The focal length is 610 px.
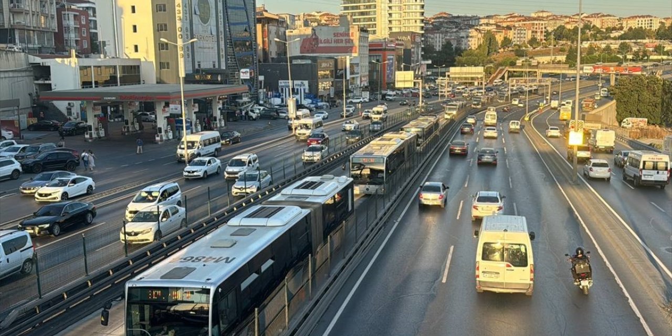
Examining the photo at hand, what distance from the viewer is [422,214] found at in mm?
27828

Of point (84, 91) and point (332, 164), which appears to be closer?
point (332, 164)

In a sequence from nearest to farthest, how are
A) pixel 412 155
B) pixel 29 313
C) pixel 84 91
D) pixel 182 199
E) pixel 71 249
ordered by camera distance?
pixel 29 313 < pixel 71 249 < pixel 182 199 < pixel 412 155 < pixel 84 91

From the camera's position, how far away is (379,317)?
15367 mm

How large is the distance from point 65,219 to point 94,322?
10.8 m

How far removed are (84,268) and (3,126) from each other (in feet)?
156

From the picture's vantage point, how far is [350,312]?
51.9 ft

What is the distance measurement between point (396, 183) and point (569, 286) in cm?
1498

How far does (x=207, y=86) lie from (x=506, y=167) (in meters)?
37.5

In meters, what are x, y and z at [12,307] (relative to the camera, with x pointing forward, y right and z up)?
(16.06, -8.58, -3.71)

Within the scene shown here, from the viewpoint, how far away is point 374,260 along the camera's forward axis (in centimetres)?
2056

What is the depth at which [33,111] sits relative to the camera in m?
73.9

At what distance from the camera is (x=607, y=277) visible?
18.7 meters

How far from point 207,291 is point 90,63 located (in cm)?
7029

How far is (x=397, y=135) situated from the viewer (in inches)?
1580

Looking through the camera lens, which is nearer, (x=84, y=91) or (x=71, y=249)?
(x=71, y=249)

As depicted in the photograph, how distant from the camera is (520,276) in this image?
16.2 metres

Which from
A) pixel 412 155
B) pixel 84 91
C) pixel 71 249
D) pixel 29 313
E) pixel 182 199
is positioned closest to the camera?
pixel 29 313

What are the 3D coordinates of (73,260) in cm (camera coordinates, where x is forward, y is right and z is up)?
(1867, -811, -284)

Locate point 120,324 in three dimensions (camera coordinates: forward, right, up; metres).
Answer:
(15.30, -5.45, -3.95)

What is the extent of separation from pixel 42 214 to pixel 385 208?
14.8 metres

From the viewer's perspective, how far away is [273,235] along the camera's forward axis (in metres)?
15.0

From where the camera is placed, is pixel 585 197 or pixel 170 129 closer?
pixel 585 197
